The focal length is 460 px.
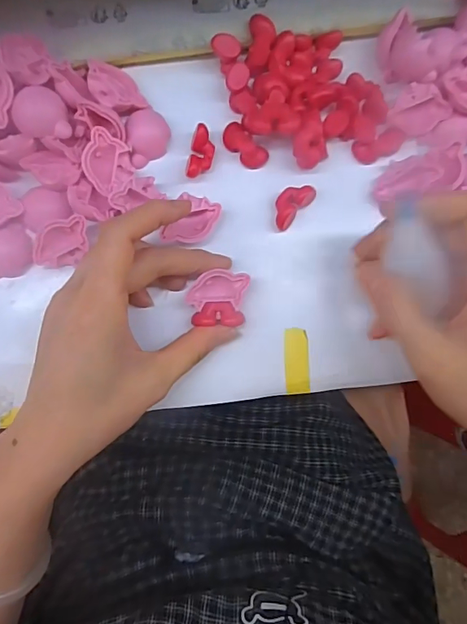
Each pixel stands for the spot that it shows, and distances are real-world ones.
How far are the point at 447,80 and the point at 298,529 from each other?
0.34m

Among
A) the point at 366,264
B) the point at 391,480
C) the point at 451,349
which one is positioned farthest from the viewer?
the point at 391,480

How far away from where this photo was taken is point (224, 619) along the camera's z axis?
0.27m

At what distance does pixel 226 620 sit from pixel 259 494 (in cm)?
11.0

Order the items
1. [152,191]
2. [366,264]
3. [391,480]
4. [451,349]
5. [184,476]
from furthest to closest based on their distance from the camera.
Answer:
1. [391,480]
2. [184,476]
3. [152,191]
4. [366,264]
5. [451,349]

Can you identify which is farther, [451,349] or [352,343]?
[352,343]

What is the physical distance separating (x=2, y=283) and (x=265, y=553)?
278mm

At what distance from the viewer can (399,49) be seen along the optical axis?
271 millimetres

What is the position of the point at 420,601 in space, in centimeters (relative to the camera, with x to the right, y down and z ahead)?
(17.4, 27.0, 42.6)

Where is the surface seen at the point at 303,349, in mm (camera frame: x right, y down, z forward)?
(43, 23, 282)

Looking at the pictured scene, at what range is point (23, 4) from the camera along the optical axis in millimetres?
258

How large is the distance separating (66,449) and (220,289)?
0.12 metres

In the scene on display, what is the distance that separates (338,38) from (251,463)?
321 mm

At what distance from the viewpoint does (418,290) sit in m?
0.23

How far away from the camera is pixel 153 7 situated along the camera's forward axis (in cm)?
26.8

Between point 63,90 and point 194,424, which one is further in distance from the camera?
point 194,424

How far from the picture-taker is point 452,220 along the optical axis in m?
0.22

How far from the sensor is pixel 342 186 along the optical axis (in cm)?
28.9

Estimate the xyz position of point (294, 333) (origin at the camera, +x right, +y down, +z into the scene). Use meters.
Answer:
(0.038, 0.013, 0.280)

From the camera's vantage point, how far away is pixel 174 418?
0.41m

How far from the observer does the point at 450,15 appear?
28.1 centimetres

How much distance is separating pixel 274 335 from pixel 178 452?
6.98 inches
